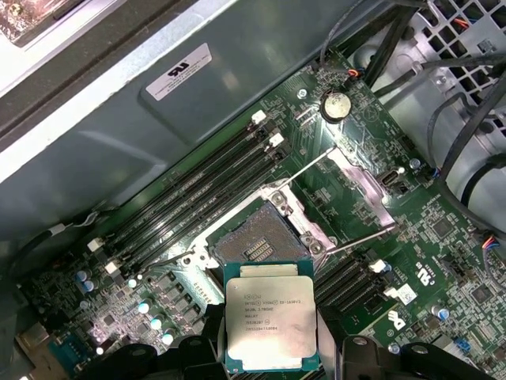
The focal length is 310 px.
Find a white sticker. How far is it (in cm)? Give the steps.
Pixel: (199, 58)
Endpoints: (151, 94), (209, 50)
Apparent size = √((209 - 151)² + (94 - 50)²) = 73 px
Actual size ≈ 3.0 cm
Depth = focal length × actual size / apparent size = 310 × 3.0 / 73 = 12.7 cm
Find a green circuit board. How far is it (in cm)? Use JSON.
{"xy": [431, 251], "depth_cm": 23.6}
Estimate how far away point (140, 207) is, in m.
0.237
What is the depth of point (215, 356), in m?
0.100
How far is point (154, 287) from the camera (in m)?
0.236
